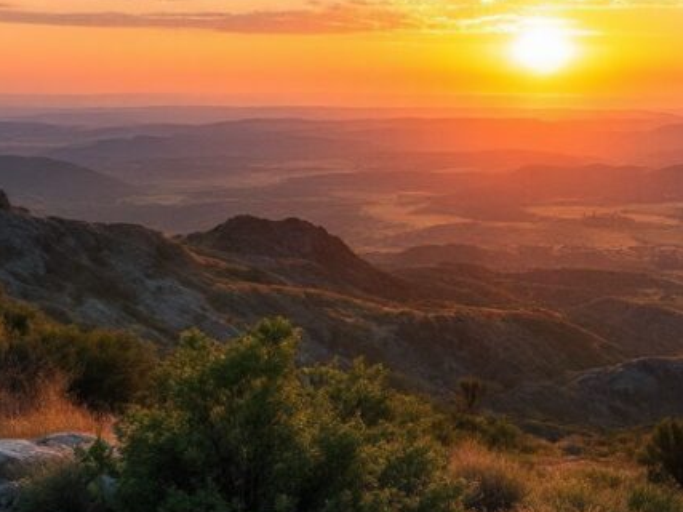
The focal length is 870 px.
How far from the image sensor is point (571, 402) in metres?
62.6

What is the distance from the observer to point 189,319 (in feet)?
202

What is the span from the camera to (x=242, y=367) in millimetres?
8479

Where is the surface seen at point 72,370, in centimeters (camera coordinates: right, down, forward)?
(-437, 182, 1692)

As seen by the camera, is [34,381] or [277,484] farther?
[34,381]

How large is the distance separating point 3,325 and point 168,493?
1180 cm

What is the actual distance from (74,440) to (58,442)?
0.55 feet

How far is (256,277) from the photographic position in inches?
3086

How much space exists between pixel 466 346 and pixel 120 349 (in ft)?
187

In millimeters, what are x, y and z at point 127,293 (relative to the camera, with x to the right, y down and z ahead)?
(-12988, 1979, 61557)

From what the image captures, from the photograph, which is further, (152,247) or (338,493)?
(152,247)

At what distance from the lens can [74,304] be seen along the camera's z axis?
56708mm

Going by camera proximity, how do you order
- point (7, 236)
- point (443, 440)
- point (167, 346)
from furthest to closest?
point (7, 236)
point (167, 346)
point (443, 440)

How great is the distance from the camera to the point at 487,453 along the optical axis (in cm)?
1230

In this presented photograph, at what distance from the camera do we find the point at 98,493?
30.1 ft

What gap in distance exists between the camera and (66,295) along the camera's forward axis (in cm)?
5794

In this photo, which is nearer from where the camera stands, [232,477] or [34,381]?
[232,477]

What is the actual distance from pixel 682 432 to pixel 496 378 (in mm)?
54069

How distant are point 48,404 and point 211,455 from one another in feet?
22.5

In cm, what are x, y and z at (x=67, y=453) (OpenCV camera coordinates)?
(-262, 191, 1019)

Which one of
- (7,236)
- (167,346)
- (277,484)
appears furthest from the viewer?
(7,236)

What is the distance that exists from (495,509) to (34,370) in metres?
8.95

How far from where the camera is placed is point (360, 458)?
8266 mm
